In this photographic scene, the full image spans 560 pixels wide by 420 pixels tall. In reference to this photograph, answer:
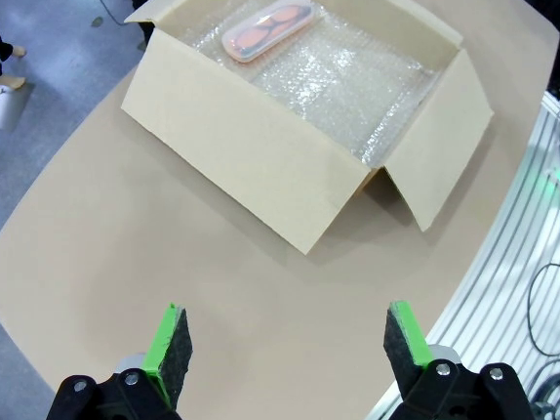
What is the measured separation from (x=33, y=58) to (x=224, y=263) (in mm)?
1888

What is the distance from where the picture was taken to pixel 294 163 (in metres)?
0.399

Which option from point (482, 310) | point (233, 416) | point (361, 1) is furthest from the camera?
point (482, 310)

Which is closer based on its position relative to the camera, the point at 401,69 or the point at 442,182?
the point at 442,182

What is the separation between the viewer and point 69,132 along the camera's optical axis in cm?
138.5

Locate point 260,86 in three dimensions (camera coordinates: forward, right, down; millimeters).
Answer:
(490, -28, -178)

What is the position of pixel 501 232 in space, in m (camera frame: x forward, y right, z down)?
(0.612, 0.445, 0.044)

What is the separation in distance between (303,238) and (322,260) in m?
0.053

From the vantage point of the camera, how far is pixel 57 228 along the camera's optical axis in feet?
1.472

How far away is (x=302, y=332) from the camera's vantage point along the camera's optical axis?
42.8 cm

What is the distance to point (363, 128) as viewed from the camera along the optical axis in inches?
18.92

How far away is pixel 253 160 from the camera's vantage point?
16.37 inches

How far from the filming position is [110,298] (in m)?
0.428

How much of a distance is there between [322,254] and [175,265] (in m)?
0.192

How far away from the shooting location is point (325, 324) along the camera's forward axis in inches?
16.95

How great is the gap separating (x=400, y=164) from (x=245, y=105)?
0.190 meters

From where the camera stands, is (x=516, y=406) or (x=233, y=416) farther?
(x=233, y=416)

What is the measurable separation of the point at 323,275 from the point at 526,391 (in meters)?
0.546

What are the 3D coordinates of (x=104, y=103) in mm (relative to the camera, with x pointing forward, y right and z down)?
(500, -278, -172)

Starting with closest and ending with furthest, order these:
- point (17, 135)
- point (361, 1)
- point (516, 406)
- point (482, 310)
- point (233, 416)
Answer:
point (516, 406)
point (233, 416)
point (361, 1)
point (482, 310)
point (17, 135)

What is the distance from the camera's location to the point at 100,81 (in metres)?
1.450

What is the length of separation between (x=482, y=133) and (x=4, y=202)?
1794 millimetres

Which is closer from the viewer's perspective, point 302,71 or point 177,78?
point 177,78
